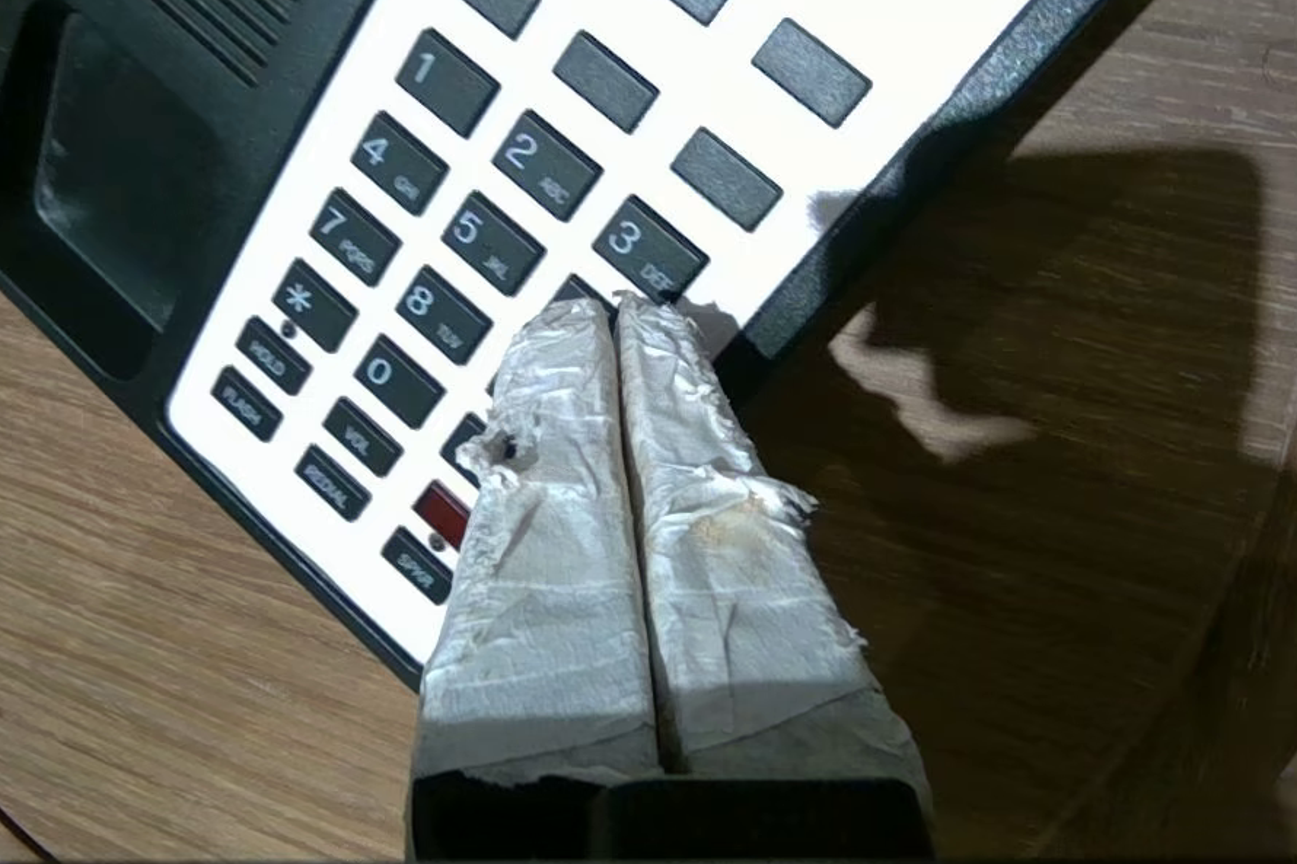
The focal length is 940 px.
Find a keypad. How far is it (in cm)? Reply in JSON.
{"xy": [488, 239], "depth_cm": 14.1}
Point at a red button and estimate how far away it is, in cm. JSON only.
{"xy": [443, 512], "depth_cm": 15.5}
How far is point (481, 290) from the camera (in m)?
0.144
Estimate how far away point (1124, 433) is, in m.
0.148
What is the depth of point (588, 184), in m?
0.133
